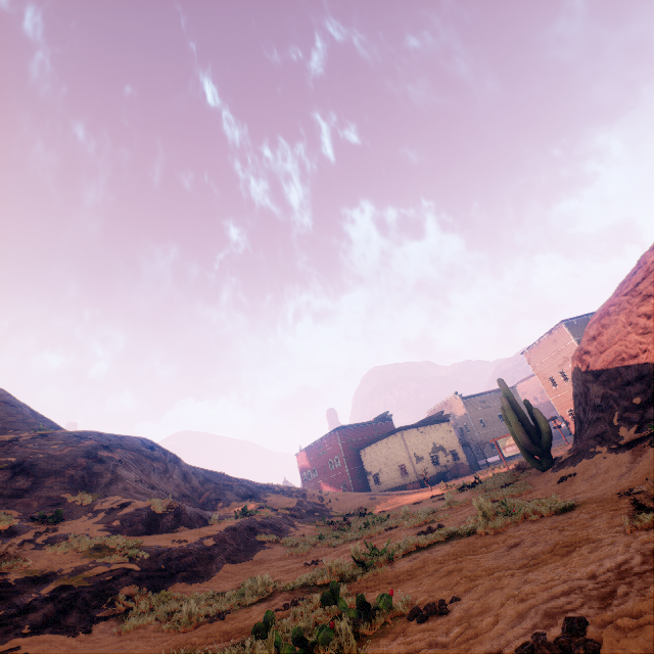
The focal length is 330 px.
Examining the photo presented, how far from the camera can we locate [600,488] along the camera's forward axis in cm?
730

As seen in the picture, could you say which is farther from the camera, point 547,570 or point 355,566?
point 355,566

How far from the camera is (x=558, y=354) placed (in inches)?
1396

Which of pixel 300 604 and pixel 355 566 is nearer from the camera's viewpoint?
pixel 300 604

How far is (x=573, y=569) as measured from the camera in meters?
3.29

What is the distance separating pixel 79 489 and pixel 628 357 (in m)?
23.3

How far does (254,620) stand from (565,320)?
3890 cm

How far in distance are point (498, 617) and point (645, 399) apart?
10.5 metres

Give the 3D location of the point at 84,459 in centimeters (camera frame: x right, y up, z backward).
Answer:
(-1324, -722, -1784)

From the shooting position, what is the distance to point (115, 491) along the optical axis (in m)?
16.2

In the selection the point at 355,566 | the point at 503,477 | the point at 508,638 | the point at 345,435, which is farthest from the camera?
the point at 345,435

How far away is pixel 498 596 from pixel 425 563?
8.99ft

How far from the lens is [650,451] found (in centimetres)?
765

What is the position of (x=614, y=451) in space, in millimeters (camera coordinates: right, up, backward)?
(7965, -3438, -9055)

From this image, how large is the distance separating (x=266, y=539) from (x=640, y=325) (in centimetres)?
1633

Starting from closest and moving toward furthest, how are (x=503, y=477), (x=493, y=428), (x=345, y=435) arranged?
(x=503, y=477)
(x=345, y=435)
(x=493, y=428)

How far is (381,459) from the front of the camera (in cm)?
4578

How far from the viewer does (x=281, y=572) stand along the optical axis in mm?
8820

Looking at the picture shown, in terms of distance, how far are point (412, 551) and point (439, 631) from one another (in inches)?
173

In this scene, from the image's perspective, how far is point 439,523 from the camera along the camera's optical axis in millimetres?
8773

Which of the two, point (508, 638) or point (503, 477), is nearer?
point (508, 638)

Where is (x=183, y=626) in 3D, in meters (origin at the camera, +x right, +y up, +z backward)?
(-2.58, -5.39, -5.88)

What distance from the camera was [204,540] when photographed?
455 inches
